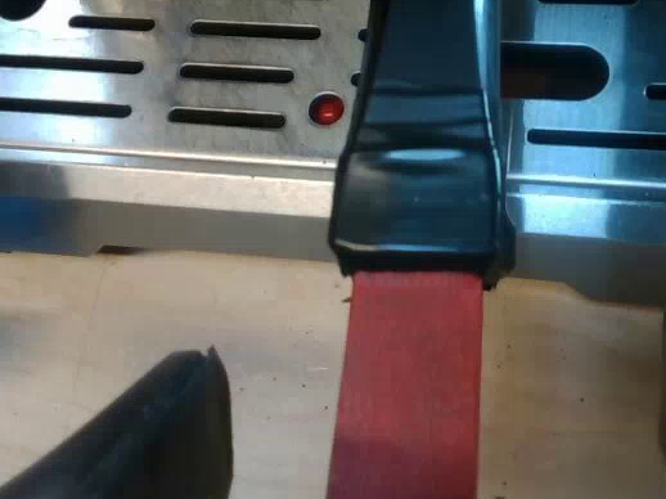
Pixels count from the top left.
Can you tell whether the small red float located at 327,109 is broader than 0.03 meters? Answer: no
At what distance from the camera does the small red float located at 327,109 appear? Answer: Estimated at 24.0 centimeters.
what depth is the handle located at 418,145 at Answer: Estimated at 11.7 centimeters.
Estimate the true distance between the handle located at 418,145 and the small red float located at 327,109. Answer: They're about 12.8 centimeters apart.
